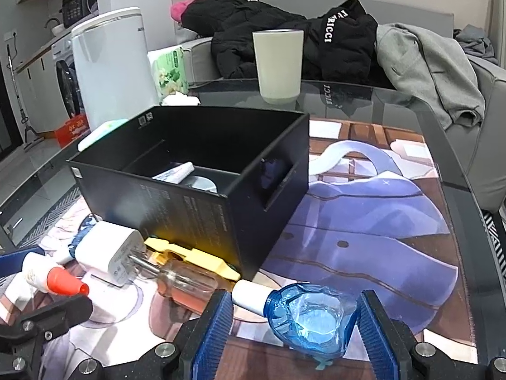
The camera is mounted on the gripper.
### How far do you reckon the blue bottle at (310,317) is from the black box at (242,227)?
I get 6.4 centimeters.

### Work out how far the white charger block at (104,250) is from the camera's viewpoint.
Approximately 16.1 centimeters.

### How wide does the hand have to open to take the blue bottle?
Roughly 2.6 centimeters.

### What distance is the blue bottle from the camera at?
10.4 centimeters or so.

